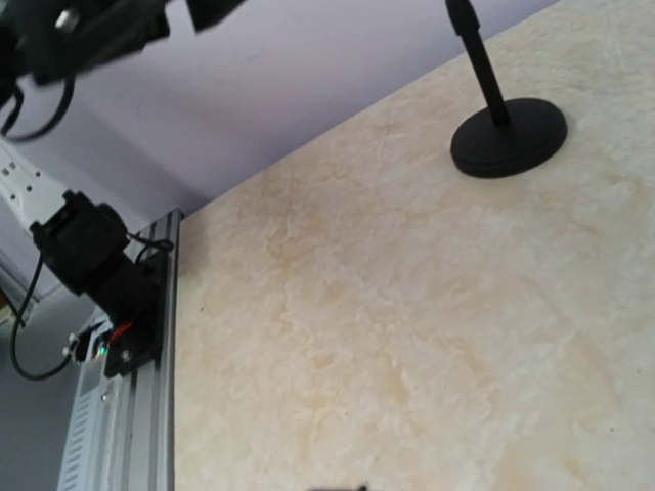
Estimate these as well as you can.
Q: camera to pixel (417, 262) distance pls
Round it. Tell me briefly.
A: Depth: 42 cm.
Q: camera to pixel (510, 300) distance pls
Round it. Tell me briefly.
A: Depth: 34 cm.
Q: camera to pixel (610, 322) distance pls
Round it. Tell me briefly.
A: Depth: 29 cm.
Q: camera to pixel (551, 70) distance pls
Round it. Tell me briefly.
A: Depth: 54 cm.
Q: camera to pixel (345, 150) distance pls
Round it. Tell me briefly.
A: Depth: 63 cm.
Q: camera to pixel (242, 257) distance pls
Round it. Tell me briefly.
A: Depth: 56 cm.
Q: Compute the depth of pixel (120, 336) in camera coordinates. Round it. Tell me briefly.
A: Depth: 54 cm.
